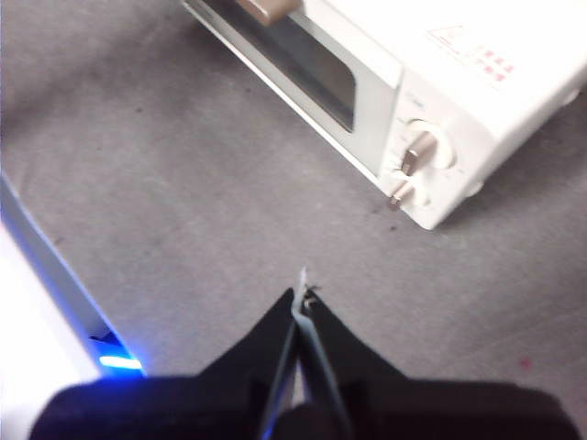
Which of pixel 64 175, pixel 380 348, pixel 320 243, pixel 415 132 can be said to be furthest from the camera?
pixel 64 175

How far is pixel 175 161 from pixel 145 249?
9.5 cm

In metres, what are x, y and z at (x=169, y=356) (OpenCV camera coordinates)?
(-0.118, 0.124, 0.373)

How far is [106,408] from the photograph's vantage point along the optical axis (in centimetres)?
5.3

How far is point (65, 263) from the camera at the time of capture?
1.330 ft

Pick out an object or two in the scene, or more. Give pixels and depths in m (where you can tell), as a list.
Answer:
- oven (476, 82): 0.197 m
- blue light (114, 362)

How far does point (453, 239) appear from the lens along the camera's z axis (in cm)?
37.9

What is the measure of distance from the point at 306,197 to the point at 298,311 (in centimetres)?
29.7

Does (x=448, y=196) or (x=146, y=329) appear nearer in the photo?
(x=448, y=196)

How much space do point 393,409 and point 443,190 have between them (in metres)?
0.236

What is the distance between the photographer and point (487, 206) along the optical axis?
385 mm

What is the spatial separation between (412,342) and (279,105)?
267mm

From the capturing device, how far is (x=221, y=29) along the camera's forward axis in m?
0.423

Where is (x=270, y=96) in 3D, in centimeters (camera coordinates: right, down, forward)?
(-3.3, -13.0, 43.9)

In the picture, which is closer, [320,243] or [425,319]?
[425,319]

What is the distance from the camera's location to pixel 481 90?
0.196 meters

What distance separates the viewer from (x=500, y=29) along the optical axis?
0.666 ft

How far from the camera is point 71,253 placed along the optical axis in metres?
0.407
